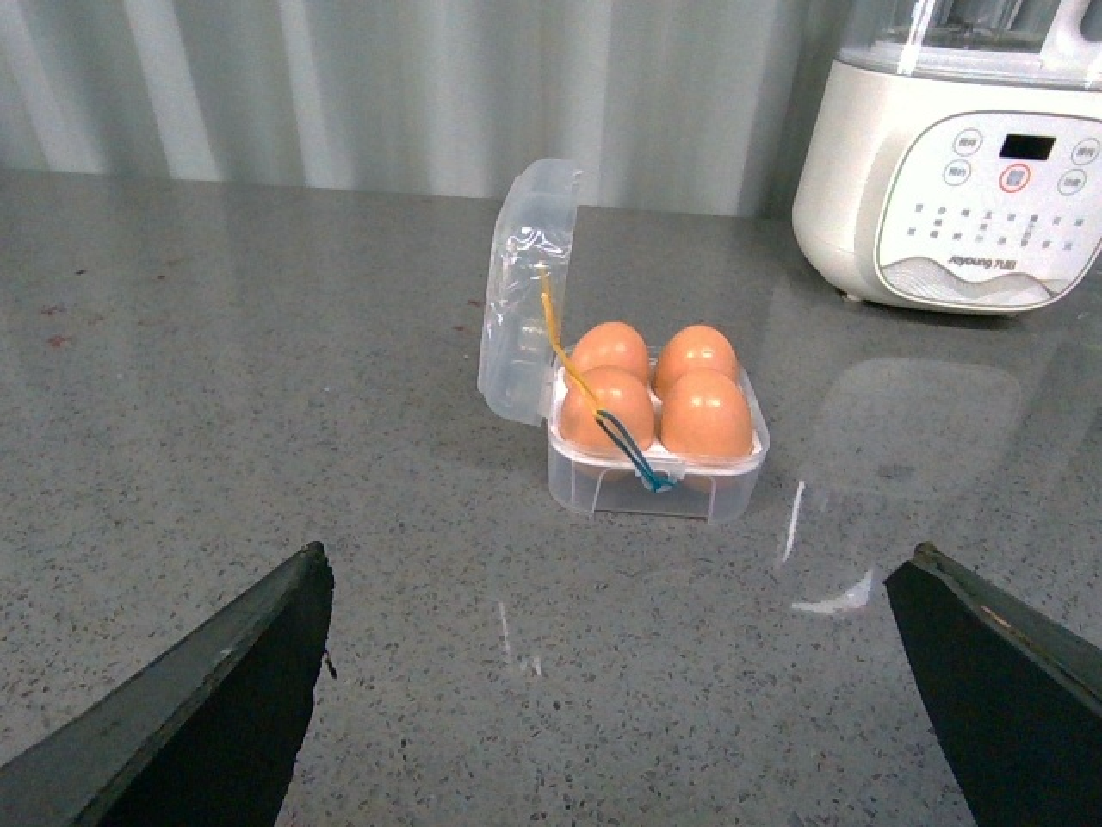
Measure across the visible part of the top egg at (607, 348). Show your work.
Real span ≈ 3.4 cm
Edge pixels: (578, 343), (647, 356)
Span in pixels = sqrt((647 - 578)^2 + (356 - 343)^2) = 70 px
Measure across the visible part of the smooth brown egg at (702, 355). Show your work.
Real span ≈ 3.8 cm
Edge pixels: (656, 368), (732, 348)
Span in pixels = sqrt((732 - 656)^2 + (368 - 348)^2) = 79 px
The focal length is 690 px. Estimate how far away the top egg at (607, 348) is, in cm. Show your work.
Distance = focal length * real span / span in pixels = 690 * 3.4 / 70 = 33.5 cm
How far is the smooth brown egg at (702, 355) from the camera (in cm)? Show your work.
Distance = focal length * real span / span in pixels = 690 * 3.8 / 79 = 33.2 cm
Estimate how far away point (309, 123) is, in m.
0.727
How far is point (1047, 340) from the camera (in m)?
0.502
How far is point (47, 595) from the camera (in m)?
0.260
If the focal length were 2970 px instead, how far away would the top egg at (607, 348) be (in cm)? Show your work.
Distance = focal length * real span / span in pixels = 2970 * 3.4 / 70 = 144.3 cm
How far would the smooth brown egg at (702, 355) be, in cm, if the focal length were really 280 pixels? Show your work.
Distance = focal length * real span / span in pixels = 280 * 3.8 / 79 = 13.5 cm
